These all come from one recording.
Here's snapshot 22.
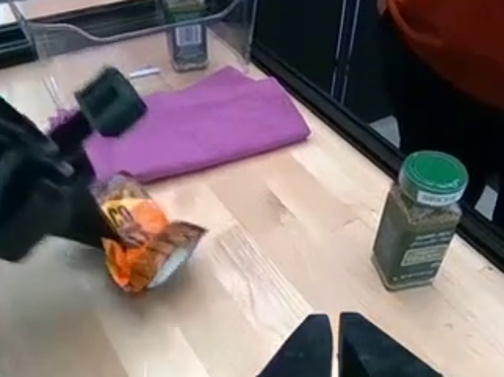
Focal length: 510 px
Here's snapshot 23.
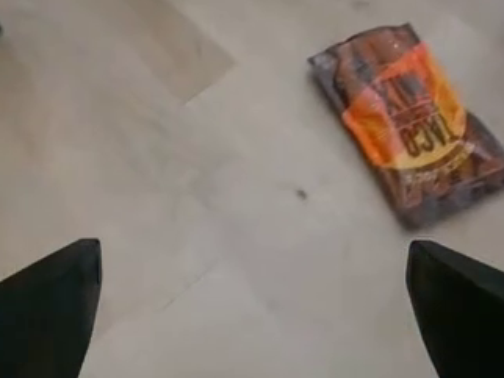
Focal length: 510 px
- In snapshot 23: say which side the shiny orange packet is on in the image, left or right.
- Right
